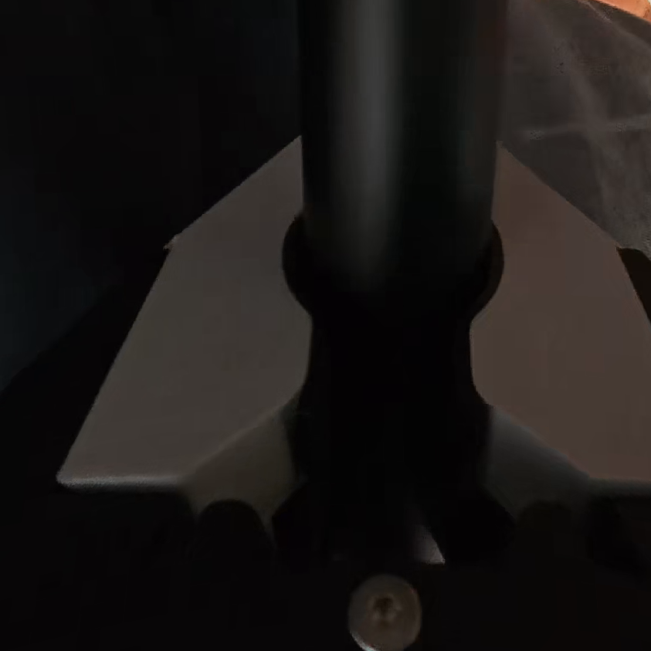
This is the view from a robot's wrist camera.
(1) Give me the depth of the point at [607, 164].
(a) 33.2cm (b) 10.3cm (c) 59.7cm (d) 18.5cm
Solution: (d)
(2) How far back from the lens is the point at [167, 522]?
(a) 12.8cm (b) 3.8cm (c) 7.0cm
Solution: (c)
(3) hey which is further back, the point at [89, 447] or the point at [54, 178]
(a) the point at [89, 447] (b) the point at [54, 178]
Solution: (b)
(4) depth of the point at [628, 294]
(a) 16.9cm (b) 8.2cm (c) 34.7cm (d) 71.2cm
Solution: (b)
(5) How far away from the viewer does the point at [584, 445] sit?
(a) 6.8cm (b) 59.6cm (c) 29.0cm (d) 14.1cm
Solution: (a)
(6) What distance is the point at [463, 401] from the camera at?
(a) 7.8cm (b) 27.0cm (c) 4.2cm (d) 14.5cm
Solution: (a)
